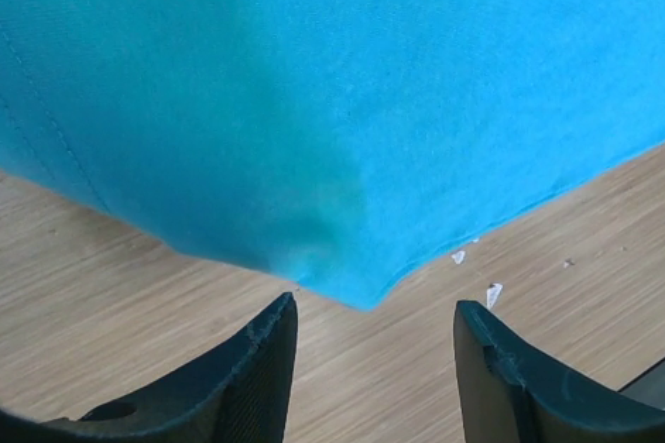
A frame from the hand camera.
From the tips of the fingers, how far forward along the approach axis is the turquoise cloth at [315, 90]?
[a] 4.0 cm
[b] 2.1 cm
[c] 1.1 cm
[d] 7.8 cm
a
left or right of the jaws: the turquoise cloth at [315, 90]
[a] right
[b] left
b
